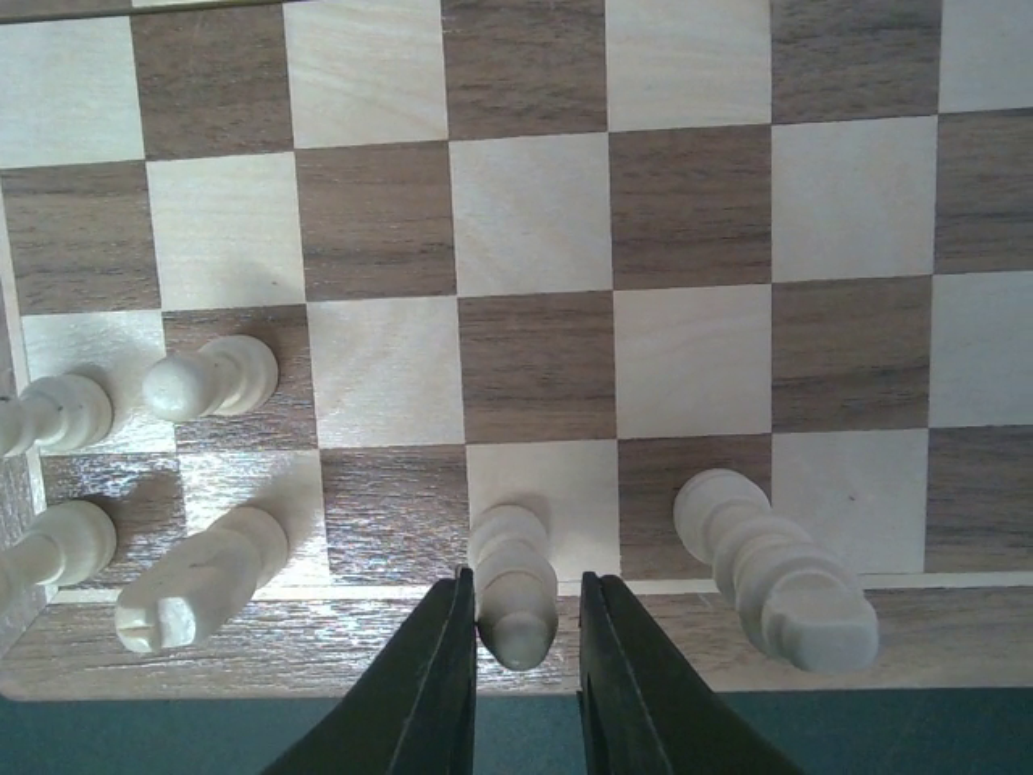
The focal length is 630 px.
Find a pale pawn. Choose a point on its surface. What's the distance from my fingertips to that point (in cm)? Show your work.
Where the fingertips would meet: pixel (528, 609), depth: about 9.6 cm
Pale pawn: pixel (62, 412), depth: about 12.2 cm
Forward = object depth - fingertip depth = 12.2 - 9.6 = 2.6 cm
Right of the fingertips: about -9.0 cm
Down from the fingertips: about -2.9 cm
Straight-line distance = sqrt(forward^2 + right^2 + down^2) = sqrt(2.6^2 + (-9.0)^2 + (-2.9)^2) = 9.8 cm
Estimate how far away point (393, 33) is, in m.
0.12
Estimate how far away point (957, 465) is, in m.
0.12
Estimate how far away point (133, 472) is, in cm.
13.4
